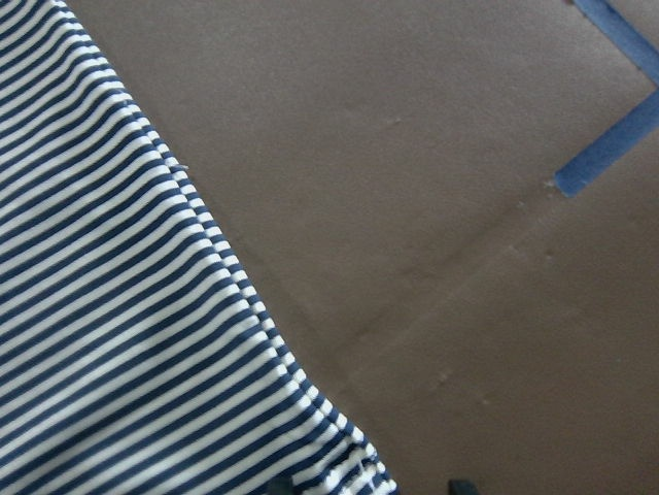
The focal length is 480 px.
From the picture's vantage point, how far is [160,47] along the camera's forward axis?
18.5 cm

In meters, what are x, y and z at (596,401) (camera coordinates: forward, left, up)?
(0.154, -0.086, -0.050)

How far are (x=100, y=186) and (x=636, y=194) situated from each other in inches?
7.45

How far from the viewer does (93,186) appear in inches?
6.72

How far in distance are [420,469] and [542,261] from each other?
80mm

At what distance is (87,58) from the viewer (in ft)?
0.588

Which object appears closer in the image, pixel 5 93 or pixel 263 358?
pixel 263 358

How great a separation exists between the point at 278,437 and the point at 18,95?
161 mm

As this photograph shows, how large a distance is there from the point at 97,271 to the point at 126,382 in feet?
0.128

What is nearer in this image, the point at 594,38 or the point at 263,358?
the point at 263,358

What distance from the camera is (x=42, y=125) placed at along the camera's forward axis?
0.177m

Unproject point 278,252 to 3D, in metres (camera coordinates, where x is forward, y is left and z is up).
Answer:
(0.168, 0.018, -0.002)

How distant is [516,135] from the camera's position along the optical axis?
172 millimetres

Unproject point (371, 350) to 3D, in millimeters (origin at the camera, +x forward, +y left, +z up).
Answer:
(160, -14, -35)

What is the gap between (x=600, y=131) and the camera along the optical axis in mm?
171

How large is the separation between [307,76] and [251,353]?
0.103 meters

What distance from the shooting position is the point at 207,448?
0.490 feet

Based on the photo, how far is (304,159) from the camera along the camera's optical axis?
0.174 m

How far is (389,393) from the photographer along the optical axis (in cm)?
15.7

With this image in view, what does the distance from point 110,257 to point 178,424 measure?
61mm

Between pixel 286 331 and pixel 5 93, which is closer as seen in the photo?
pixel 286 331
